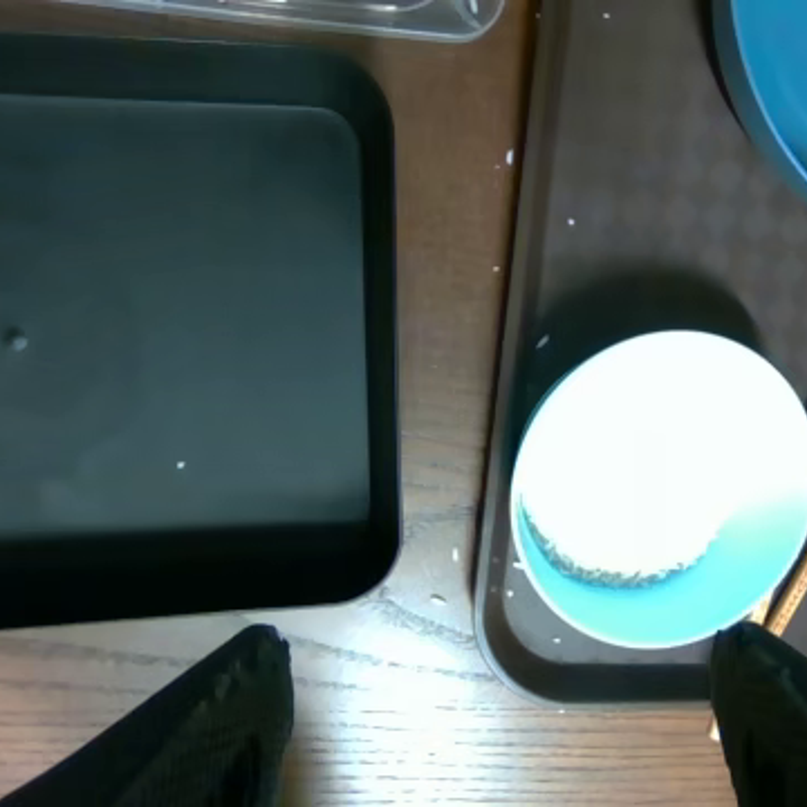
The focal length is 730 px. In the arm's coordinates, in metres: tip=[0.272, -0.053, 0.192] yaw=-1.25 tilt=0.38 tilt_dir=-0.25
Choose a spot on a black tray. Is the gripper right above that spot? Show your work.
Black tray: at (84, 249)
Going straight down, the gripper lands at: (391, 429)
Offset right in the image ≈ -0.108 m
Offset up in the image ≈ 0.063 m
Image right, in the arm's axes = (cos(yaw), sin(yaw)) = (cos(-1.25), sin(-1.25)) = (0.315, -0.949)
Image up, in the arm's axes = (-sin(yaw), cos(yaw)) = (0.949, 0.315)
Move = offset right · image right + offset up · image up = -0.108 · (0.315, -0.949) + 0.063 · (0.949, 0.315) = (0.026, 0.122) m
Target = tip + move = (0.272, -0.053) + (0.026, 0.122) = (0.298, 0.069) m
Distance to move = √(0.026² + 0.122²) = 0.125 m
Lined up (within 0.02 m)? 0.125 ≥ 0.02, so no
